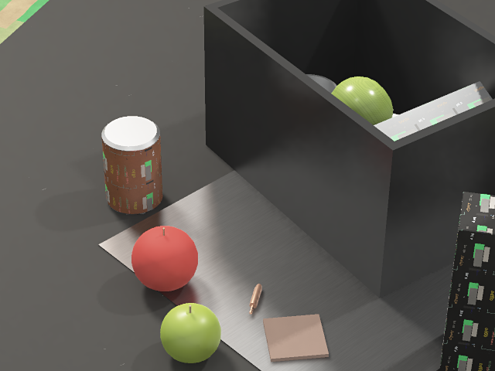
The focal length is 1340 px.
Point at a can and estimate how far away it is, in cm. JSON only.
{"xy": [132, 165], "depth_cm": 167.7}
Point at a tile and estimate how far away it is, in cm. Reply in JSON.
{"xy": [295, 338], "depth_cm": 154.3}
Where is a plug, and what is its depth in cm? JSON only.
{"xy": [255, 297], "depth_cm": 159.1}
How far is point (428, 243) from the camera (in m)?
1.607
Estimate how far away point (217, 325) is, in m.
1.502
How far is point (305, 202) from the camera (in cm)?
167.4
